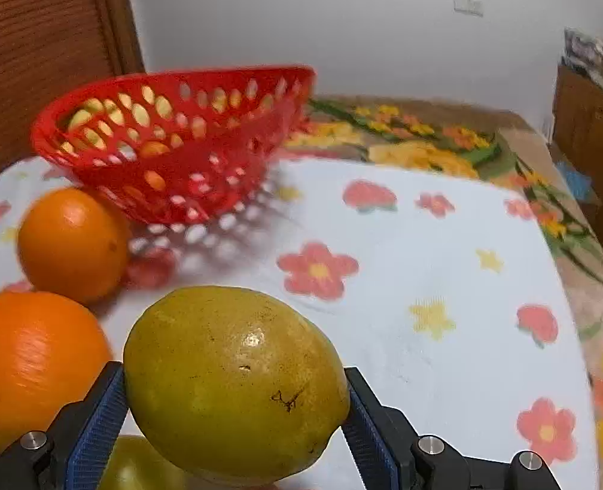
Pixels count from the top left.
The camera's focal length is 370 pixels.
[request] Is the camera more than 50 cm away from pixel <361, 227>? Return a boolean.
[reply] false
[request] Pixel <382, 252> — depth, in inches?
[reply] Pixel <382, 252> sits about 10.4 in away.
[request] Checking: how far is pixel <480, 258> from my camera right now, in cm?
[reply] 25.8 cm, roughly.
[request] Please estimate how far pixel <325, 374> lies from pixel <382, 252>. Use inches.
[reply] Straight line: 7.0 in.
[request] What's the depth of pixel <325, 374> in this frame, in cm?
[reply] It's roughly 9.6 cm from the lens.
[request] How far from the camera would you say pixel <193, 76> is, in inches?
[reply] 14.4 in or so.
